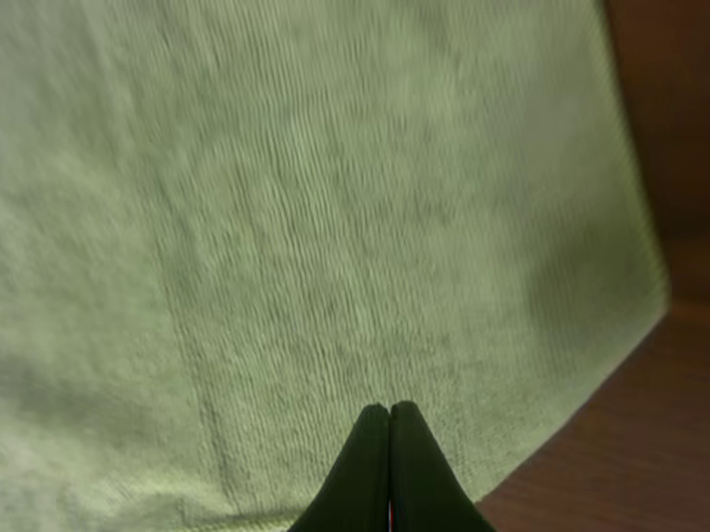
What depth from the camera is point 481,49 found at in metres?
0.16

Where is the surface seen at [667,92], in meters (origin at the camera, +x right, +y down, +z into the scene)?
(0.101, -0.056, 0.148)

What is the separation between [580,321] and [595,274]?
17mm

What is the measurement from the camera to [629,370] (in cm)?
15.5

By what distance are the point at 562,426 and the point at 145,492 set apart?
0.16 m

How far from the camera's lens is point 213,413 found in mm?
185

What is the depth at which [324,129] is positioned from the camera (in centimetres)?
17.1

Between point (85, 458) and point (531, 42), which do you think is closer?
point (531, 42)

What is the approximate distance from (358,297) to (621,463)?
0.11 meters

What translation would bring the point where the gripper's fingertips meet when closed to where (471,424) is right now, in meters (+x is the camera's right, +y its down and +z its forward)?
(0.035, 0.021, 0.072)

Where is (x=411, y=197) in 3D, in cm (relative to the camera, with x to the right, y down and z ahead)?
(2.0, -2.4, 16.6)

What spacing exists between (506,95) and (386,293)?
3.10 inches

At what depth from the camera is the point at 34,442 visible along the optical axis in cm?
20.1

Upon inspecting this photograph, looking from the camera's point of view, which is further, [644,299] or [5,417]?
[5,417]

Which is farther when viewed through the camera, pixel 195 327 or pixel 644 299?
pixel 195 327

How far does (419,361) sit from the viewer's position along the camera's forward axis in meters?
0.17

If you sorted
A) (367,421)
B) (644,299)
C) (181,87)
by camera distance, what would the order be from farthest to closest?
(181,87) > (644,299) > (367,421)

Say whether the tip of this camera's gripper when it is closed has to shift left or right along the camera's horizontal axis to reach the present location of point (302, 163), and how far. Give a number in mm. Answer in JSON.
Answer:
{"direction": "left", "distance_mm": 24}

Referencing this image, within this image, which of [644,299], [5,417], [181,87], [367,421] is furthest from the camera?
[5,417]

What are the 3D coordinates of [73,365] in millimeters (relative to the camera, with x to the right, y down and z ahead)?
(-111, 39, 195)

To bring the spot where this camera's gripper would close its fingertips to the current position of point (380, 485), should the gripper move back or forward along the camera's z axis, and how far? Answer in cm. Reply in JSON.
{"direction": "back", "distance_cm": 3.0}

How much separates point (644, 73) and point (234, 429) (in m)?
0.19

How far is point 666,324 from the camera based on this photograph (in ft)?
0.50

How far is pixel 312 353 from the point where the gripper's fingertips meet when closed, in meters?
0.08

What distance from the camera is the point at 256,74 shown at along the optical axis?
0.17 m

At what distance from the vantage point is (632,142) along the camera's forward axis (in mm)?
151
